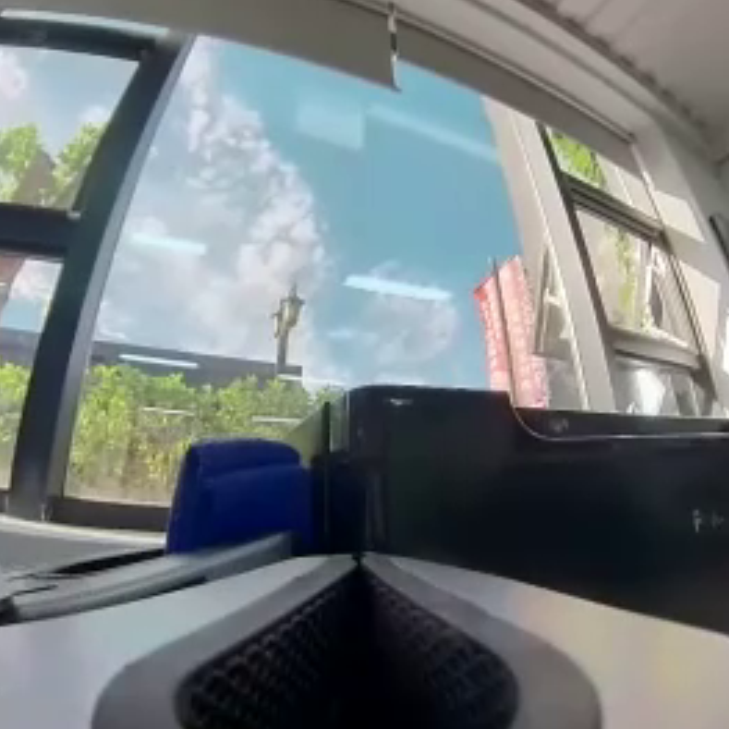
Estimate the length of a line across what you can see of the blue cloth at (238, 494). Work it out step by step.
Actual size: about 5.0 cm
Edges: (176, 497), (312, 491)
Size in the image = sqrt((312 - 176)^2 + (497 - 491)^2) = 136 px
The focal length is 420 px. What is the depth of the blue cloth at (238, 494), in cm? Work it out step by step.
Distance = focal length * actual size / size in the image = 420 * 5.0 / 136 = 15.4 cm
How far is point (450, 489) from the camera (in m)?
0.141
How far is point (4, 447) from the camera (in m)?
0.716
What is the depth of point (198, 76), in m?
1.280
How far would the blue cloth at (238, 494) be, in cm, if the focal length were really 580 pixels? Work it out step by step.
Distance = focal length * actual size / size in the image = 580 * 5.0 / 136 = 21.3 cm
